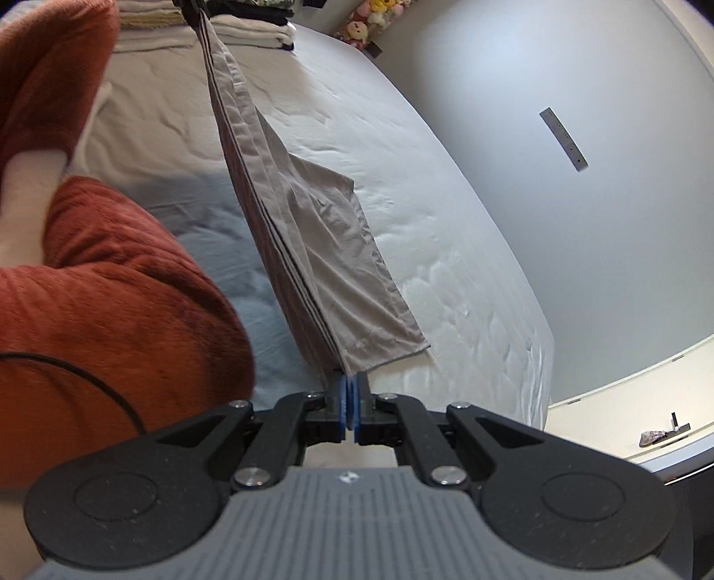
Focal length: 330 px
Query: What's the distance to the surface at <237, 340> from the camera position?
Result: 0.25 m
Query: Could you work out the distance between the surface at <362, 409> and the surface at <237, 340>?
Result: 0.18 m
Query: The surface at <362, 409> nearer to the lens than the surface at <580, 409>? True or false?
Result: True
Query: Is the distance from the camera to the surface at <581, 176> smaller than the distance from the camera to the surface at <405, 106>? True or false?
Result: False
